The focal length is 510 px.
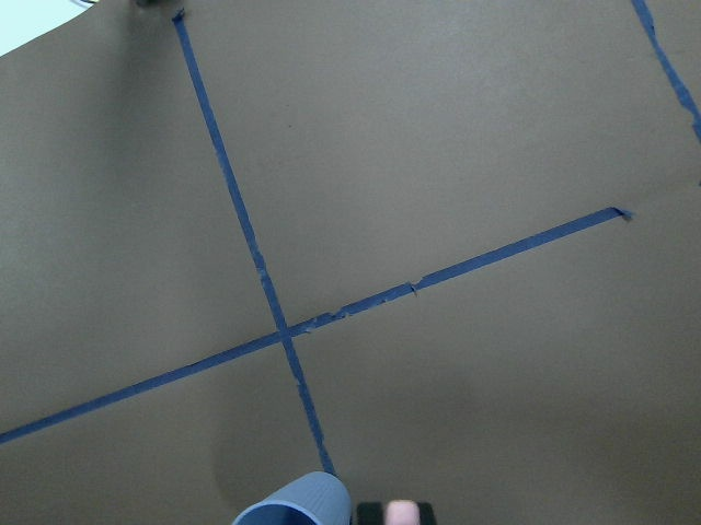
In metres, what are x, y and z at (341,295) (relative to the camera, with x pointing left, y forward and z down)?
(0.010, 0.462, 0.032)

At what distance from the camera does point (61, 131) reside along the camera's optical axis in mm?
537

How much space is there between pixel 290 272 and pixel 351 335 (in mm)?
81

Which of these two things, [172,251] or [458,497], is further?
[172,251]

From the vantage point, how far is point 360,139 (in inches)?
18.55

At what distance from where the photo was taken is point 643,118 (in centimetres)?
42.4

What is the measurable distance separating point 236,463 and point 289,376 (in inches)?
3.72

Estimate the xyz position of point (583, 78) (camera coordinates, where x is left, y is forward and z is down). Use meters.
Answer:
(-0.200, 0.437, -0.158)

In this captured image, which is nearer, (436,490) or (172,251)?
(436,490)

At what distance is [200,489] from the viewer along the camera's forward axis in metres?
0.471

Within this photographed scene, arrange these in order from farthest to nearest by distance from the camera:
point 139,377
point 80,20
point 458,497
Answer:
1. point 80,20
2. point 139,377
3. point 458,497

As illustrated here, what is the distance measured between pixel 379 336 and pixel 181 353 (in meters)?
0.193

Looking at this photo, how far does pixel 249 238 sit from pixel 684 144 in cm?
38.5

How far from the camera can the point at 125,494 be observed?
1.591 feet

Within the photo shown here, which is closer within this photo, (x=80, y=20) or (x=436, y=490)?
(x=436, y=490)

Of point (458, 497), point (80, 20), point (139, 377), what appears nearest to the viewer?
point (458, 497)

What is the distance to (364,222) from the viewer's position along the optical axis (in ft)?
1.522

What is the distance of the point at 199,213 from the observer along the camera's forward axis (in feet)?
1.630

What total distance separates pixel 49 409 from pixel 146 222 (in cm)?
21.3

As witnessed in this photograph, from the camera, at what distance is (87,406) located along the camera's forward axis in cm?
50.2

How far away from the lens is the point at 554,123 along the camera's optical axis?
438 millimetres

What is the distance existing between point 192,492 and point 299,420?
12.5 cm

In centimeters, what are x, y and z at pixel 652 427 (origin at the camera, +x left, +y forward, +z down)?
(-23.9, 40.2, 13.2)
